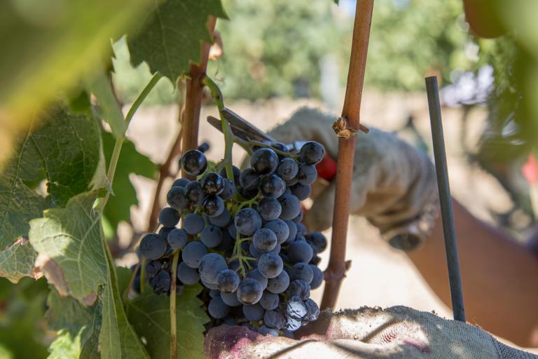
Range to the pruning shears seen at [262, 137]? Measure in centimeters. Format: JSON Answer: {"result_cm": 60}
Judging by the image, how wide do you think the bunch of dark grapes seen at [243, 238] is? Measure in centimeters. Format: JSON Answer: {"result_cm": 12}
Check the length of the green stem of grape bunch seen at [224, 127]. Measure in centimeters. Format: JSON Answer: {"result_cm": 7}
